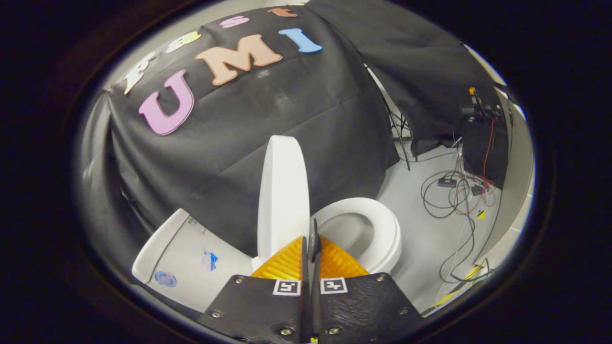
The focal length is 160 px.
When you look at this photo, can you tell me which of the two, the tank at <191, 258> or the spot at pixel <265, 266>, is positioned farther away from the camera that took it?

The tank at <191, 258>.

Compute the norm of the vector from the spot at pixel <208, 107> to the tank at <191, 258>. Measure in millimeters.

Approximately 657 mm.

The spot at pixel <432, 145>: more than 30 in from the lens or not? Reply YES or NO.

YES

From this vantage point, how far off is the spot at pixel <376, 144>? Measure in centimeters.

I'd say 83.5 cm.

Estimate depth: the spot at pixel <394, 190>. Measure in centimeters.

The spot at pixel <394, 190> sits about 88.9 cm away.

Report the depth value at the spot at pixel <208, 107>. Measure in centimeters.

Looks like 51.5 cm.

